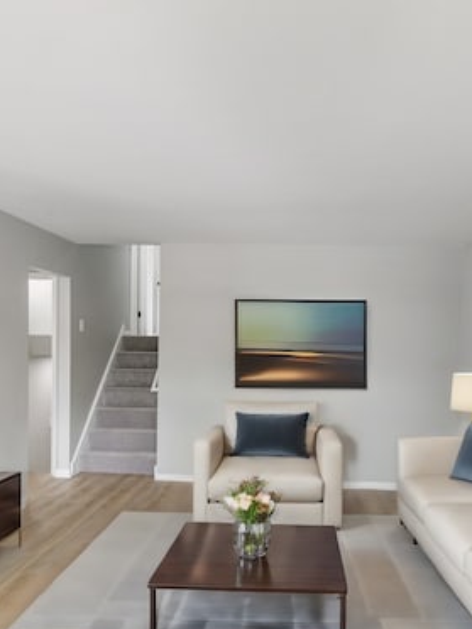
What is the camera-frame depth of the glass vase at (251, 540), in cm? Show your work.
Edges: (253, 522), (253, 560)
Real span across the view ~ 18.7 cm
Span in pixels = 560 - 522 = 38 px
Focal length ~ 570 px
Depth = focal length * real span / span in pixels = 570 * 18.7 / 38 = 280.5 cm
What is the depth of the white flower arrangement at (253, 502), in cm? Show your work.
Edges: (222, 499), (277, 499)
Real span across the view ~ 27.0 cm
Span in pixels = 277 - 222 = 55 px
Depth = focal length * real span / span in pixels = 570 * 27.0 / 55 = 279.8 cm
